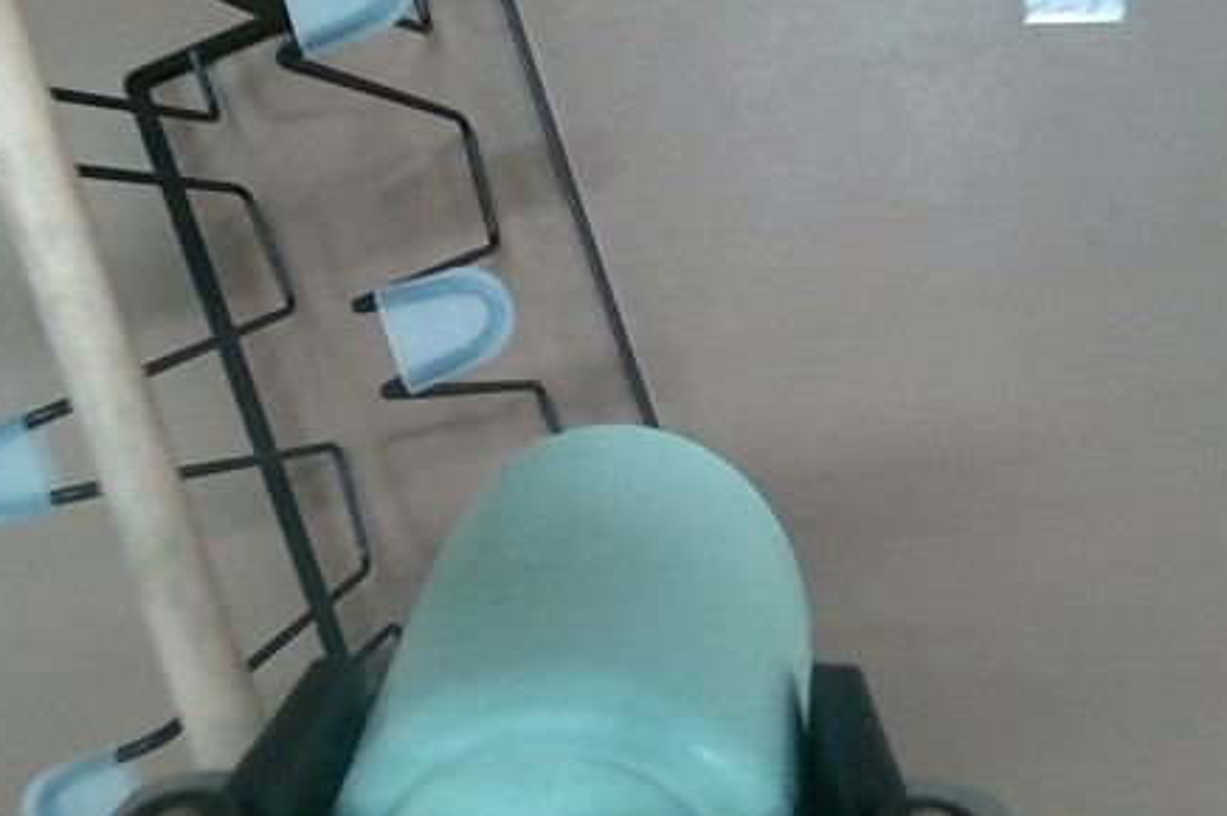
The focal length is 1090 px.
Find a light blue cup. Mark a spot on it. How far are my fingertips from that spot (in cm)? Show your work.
Where the fingertips would meet: pixel (594, 713), depth ≈ 16.4 cm
Light blue cup: pixel (567, 811), depth ≈ 11.7 cm
Forward = object depth − fingertip depth = 11.7 − 16.4 = -4.7 cm
Right of the fingertips ≈ 0.0 cm
Down from the fingertips ≈ -0.6 cm
Straight-line distance = √(forward² + right² + down²) = √((-4.7)² + 0.0² + (-0.6)²) = 4.7 cm
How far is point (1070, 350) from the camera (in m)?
0.344
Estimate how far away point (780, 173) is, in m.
0.350
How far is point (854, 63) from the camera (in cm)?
34.5
